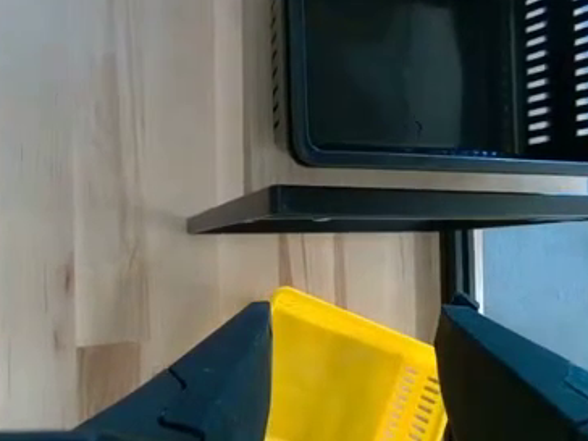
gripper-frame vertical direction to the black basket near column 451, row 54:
Up
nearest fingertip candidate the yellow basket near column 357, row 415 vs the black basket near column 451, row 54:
The black basket
